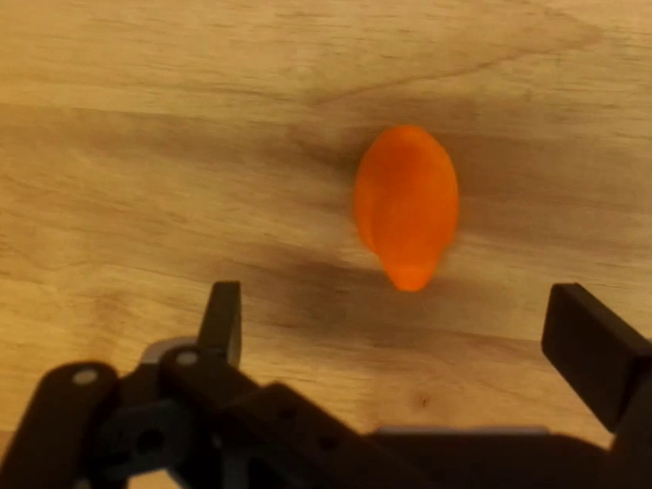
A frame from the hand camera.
depth order the point at (164, 167) vs the orange rubber duck at pixel (408, 201) - farther - The point at (164, 167).
depth order the point at (298, 360) vs the point at (611, 85) - farther - The point at (298, 360).
depth order the point at (366, 397) vs the point at (643, 80) - farther - The point at (366, 397).
distance the point at (298, 360) to the orange rubber duck at pixel (408, 201) - 9.3 centimetres.
the point at (425, 353) distance to camera - 23.2 centimetres.
Euclidean the point at (436, 384)–the point at (643, 80) - 13.3 centimetres.
distance from camera to the point at (436, 384) - 23.5 centimetres.
